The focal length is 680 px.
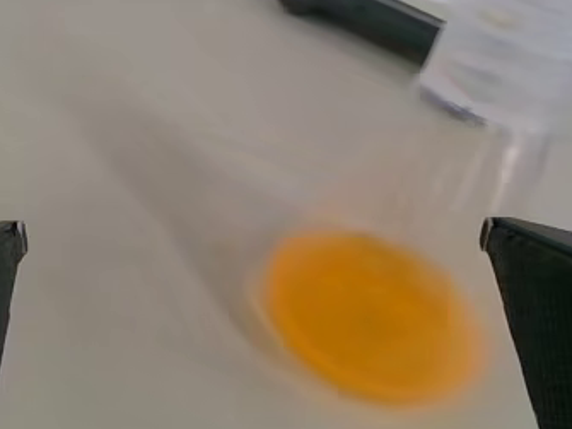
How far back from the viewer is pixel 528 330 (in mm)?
93

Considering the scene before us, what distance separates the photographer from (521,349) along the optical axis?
0.095 metres

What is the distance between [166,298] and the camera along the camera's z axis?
0.940 feet

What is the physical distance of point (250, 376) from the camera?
26.6cm

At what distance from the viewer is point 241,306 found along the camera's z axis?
295 millimetres
